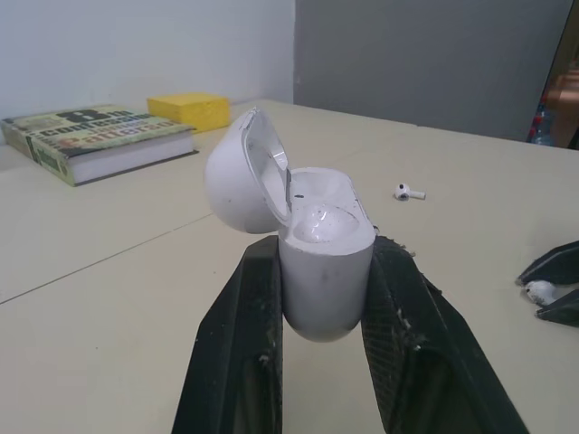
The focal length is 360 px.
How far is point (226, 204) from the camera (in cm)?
7.2
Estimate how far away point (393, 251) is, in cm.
7.8
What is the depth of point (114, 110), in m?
0.566
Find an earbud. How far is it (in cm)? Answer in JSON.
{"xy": [403, 193], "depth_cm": 36.3}
